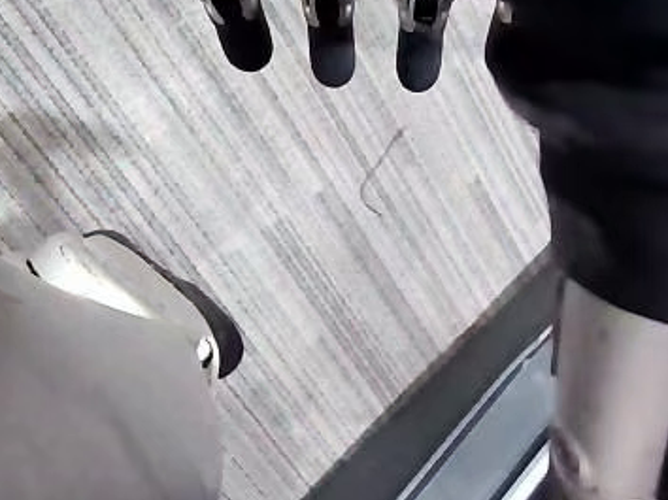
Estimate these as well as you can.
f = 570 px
Operator: Say the depth of the point at x=148, y=202.
Robot: 56.0 centimeters
Operator: How far is the point at x=59, y=136 to the point at x=367, y=227?
Robot: 31.6 centimeters
Operator: The point at x=367, y=227 vs the point at x=74, y=42, which is nearer the lens?
Robot: the point at x=74, y=42
Operator: What depth does the camera see the point at x=80, y=474 at?
Robot: 15.2 centimeters
Operator: Pick the farther one: the point at x=59, y=136 or the point at x=442, y=404.
Robot: the point at x=442, y=404
